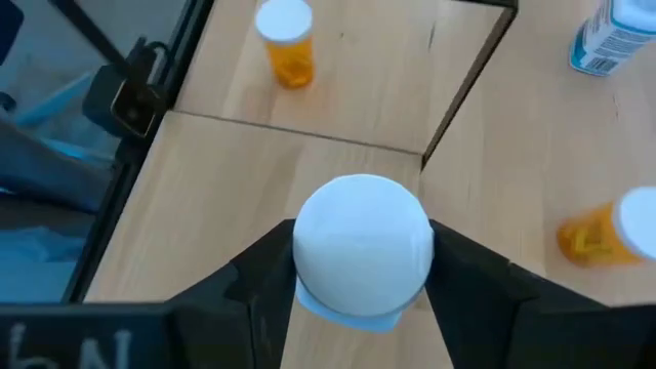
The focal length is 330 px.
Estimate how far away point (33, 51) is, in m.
1.37
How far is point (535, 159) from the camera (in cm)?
27.9
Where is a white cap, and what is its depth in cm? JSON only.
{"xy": [283, 16], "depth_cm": 25.4}
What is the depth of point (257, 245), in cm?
8.7
